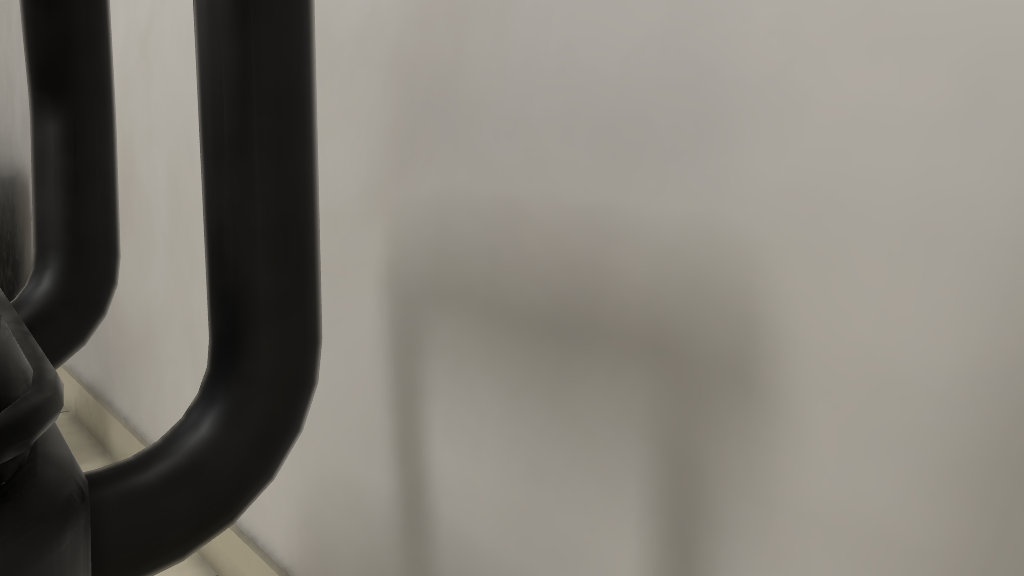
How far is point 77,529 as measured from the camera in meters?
0.16

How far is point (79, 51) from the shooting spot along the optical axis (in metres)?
0.36

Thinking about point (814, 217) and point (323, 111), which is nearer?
point (814, 217)

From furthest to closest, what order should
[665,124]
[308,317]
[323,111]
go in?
[323,111] → [665,124] → [308,317]

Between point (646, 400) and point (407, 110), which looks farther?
point (407, 110)

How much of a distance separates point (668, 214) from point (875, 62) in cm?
12.6

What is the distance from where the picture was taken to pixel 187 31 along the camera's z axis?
2.866ft

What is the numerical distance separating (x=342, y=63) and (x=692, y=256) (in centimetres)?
40.2

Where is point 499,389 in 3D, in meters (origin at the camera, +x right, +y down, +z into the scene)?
(-0.009, 0.075, 0.495)

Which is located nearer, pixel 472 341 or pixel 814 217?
pixel 814 217

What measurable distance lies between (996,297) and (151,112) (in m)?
1.05

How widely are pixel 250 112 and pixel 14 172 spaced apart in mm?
1956

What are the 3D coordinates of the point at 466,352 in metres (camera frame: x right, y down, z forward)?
(-0.035, 0.050, 0.519)

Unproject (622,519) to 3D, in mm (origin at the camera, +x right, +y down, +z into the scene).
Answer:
(70, 146, 422)

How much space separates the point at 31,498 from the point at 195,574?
84.9cm

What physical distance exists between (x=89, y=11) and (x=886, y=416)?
1.498 ft

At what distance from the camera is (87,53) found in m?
0.37

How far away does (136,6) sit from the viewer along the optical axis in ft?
3.30

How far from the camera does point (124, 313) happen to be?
1128 mm

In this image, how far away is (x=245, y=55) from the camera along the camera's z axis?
19.7 centimetres

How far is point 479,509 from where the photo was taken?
1.698 ft

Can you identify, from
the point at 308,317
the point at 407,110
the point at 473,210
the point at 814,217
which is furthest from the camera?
the point at 407,110

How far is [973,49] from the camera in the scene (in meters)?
0.28
